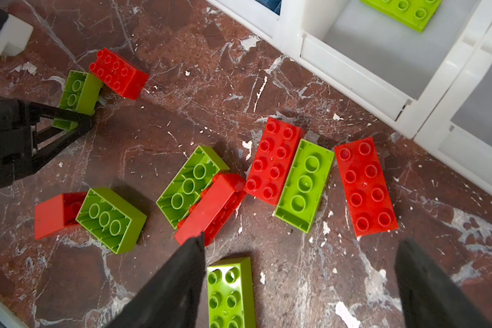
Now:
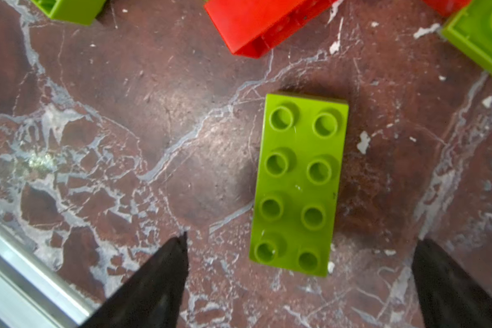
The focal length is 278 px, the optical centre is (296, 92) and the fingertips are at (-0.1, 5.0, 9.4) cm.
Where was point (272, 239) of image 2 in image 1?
out of view
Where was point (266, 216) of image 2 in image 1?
out of view
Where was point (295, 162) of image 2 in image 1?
[221, 299]
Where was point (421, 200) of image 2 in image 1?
[296, 304]
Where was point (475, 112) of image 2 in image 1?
[307, 247]
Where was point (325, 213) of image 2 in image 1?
[237, 324]
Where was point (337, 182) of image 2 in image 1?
[241, 305]
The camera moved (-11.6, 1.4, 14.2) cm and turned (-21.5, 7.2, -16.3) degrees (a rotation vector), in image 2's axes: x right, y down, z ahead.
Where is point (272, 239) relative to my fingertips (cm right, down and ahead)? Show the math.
Match in image 1: out of view, so can't triangulate
Depth by eye ≈ 10.5 cm
Right of the camera ≈ -0.9 cm
Down from the camera ≈ 5.2 cm
Offset = (right, down, depth) - fingertips = (-0.9, 5.2, 10.5) - (-0.1, 5.0, 9.4) = (-0.8, 0.2, 1.1) cm
Would closing now pinch that exact spot? maybe
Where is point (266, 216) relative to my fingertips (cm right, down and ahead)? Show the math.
Match in image 1: out of view, so can't triangulate
Depth by eye ≈ 10.4 cm
Right of the camera ≈ -1.1 cm
Down from the camera ≈ 4.3 cm
Offset = (right, down, depth) - fingertips = (-1.1, 4.3, 10.4) - (-0.1, 5.0, 9.4) = (-1.0, -0.7, 1.0) cm
Would closing now pinch that exact spot? maybe
